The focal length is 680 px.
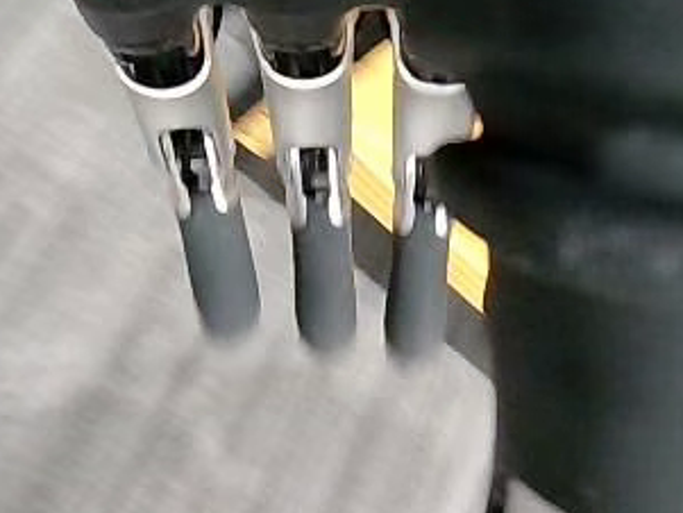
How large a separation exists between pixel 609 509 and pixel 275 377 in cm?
62.9

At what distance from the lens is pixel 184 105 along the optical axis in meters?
0.114

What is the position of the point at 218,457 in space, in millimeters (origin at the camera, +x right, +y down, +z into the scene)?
(-113, 186, 617)

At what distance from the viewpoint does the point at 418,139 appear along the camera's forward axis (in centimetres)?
12.2

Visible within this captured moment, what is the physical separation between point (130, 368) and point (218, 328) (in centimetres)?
48.6

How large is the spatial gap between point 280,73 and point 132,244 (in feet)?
1.715

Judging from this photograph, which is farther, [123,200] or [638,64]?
[123,200]

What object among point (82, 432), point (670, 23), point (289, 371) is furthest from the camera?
point (289, 371)

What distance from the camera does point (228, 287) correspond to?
0.444ft

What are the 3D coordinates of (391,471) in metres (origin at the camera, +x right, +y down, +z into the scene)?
(0.054, 0.231, 0.711)

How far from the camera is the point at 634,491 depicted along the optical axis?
0.045 metres

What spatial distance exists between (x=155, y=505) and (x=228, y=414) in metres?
0.101

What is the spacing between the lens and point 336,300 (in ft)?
0.490

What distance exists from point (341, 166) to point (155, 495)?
531 millimetres

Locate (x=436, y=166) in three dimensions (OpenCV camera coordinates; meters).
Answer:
(0.009, -0.008, 0.063)

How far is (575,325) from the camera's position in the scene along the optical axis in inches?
1.84

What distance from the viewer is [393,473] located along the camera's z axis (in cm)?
71.2

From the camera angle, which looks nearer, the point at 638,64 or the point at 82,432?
the point at 638,64

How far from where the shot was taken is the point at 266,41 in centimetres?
11.7

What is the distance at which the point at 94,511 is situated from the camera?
0.557 meters

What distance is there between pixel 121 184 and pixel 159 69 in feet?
1.765

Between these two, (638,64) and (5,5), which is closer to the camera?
(638,64)

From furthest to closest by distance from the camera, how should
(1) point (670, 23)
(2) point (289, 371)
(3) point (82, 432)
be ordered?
1. (2) point (289, 371)
2. (3) point (82, 432)
3. (1) point (670, 23)
